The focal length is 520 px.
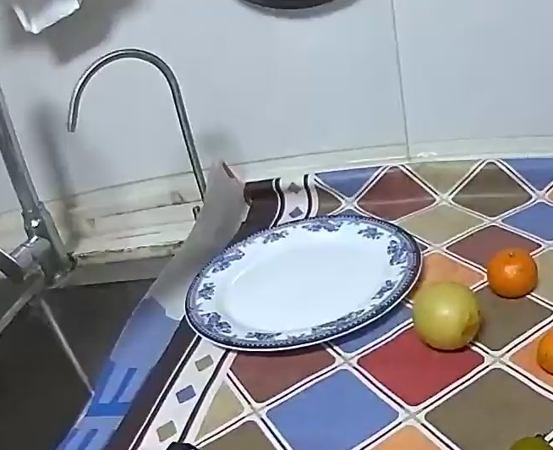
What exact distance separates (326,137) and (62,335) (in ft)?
1.275

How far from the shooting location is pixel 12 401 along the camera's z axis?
0.476m

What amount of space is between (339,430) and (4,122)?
0.571m

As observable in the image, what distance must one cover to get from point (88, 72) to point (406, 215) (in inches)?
14.58

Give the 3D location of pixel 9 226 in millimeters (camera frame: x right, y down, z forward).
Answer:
(-465, -14, 813)

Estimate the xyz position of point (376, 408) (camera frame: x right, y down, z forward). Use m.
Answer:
(0.063, 0.120, 0.321)

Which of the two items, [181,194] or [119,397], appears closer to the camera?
[119,397]

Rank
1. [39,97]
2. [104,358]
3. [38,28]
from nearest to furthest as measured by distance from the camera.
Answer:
[104,358] < [38,28] < [39,97]

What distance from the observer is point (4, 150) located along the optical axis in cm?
62.3

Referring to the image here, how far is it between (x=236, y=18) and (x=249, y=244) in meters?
0.262

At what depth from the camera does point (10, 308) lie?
2.195 feet

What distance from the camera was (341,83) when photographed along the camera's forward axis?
0.582 meters

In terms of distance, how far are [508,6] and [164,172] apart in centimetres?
47.5

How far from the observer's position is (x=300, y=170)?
0.632 meters

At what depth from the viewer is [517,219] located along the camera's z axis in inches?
19.54

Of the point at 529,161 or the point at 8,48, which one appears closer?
the point at 529,161

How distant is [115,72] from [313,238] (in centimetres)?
35.3

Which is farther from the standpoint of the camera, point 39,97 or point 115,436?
point 39,97

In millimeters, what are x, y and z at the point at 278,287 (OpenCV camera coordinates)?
(2, 58, 486)

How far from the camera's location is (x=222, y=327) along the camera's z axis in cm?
43.5

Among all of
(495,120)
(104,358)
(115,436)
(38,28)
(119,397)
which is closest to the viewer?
(115,436)

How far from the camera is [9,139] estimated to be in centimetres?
62.2

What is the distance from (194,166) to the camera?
0.574m
